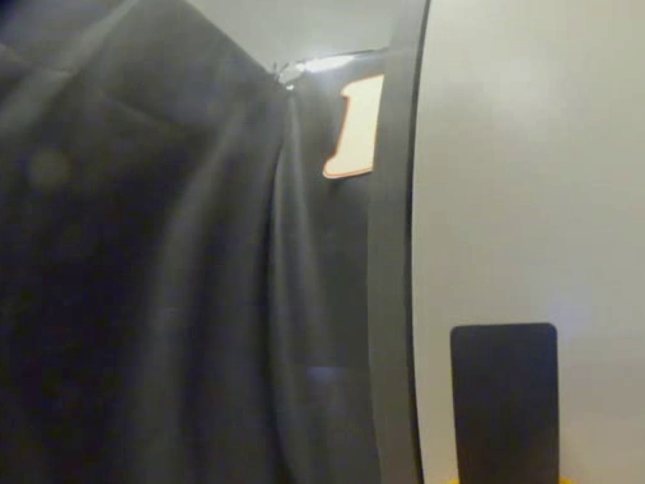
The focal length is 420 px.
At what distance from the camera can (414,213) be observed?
0.492ft

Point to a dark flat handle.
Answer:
[504,410]

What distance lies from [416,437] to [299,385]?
710mm

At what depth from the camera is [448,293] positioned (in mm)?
139

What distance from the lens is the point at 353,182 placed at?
2.862 ft

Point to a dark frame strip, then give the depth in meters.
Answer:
[393,219], 0.152 meters

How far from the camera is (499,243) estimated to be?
0.440ft

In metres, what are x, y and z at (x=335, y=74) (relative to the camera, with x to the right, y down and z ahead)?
(-0.016, -0.500, 1.040)

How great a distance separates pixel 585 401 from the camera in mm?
109

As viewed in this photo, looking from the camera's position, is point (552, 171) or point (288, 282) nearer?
point (552, 171)

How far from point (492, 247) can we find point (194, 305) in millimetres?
712

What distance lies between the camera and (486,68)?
0.152m

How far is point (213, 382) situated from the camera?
74.4 centimetres

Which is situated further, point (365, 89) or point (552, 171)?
point (365, 89)

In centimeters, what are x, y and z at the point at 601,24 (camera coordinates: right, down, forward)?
(10.3, -12.0, 13.4)

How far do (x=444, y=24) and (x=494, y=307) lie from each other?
0.484ft

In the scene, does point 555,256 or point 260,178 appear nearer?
point 555,256

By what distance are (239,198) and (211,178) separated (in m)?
0.086

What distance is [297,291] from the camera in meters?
0.854
